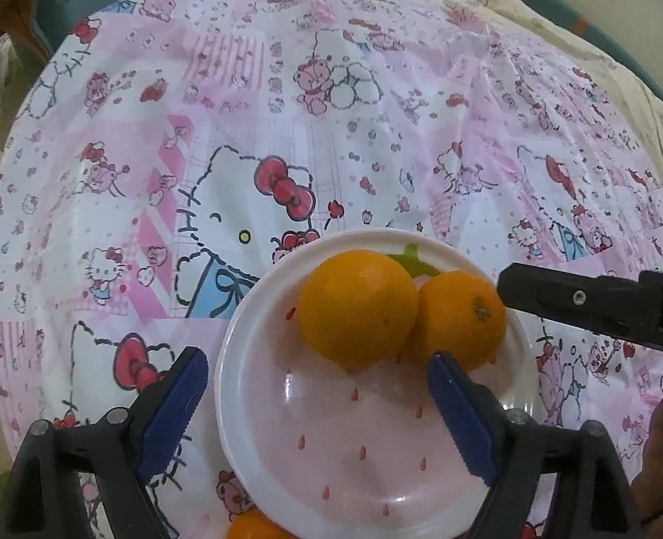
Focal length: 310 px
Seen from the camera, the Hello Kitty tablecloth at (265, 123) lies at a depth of 9.2 inches.
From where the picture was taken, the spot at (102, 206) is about 6.4 inches away.
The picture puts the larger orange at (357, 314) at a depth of 5.6 inches.
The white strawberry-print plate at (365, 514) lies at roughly 5.1 inches from the camera.
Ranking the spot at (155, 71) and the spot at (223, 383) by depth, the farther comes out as the spot at (155, 71).
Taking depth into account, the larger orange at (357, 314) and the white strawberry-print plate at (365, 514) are 4.5 inches apart.
